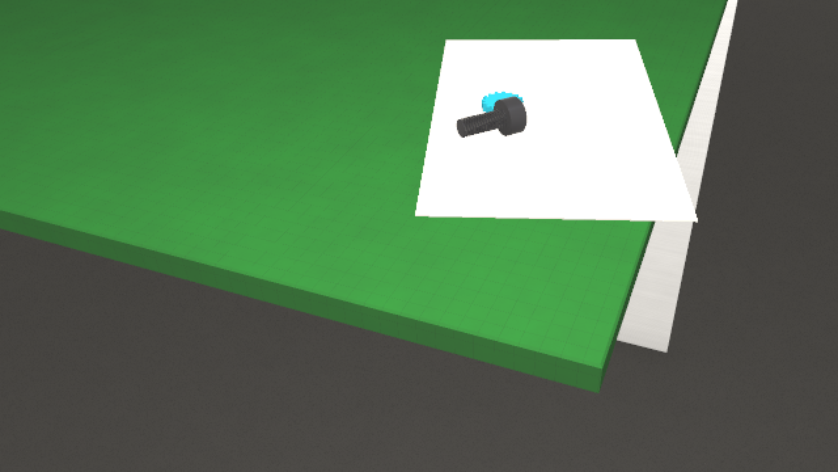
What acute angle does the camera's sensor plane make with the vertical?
36°

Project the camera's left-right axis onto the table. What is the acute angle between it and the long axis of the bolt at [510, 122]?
24°

